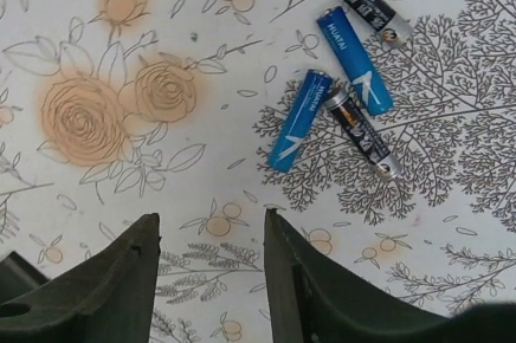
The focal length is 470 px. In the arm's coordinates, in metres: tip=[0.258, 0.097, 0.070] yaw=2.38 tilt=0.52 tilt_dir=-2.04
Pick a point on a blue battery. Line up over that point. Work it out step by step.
Blue battery: pixel (366, 81)
Going straight down, the gripper lands at: (235, 160)
Gap right in the picture ≈ 0.050 m
Gap up in the picture ≈ 0.039 m
Picture right, in the arm's axes = (cos(yaw), sin(yaw)) = (cos(2.38), sin(2.38)) = (-0.724, 0.690)
Picture up, in the arm's axes = (-sin(yaw), cos(yaw)) = (-0.690, -0.724)
Move = gap right × picture right + gap up × picture up = 0.050 × (-0.724, 0.690) + 0.039 × (-0.690, -0.724) = (-0.063, 0.006) m
Target = tip + move = (0.258, 0.097) + (-0.063, 0.006) = (0.195, 0.103) m
Distance to move = √((-0.063)² + 0.006²) = 0.063 m
Already lined up (within 0.02 m)? 0.063 ≥ 0.02, so no
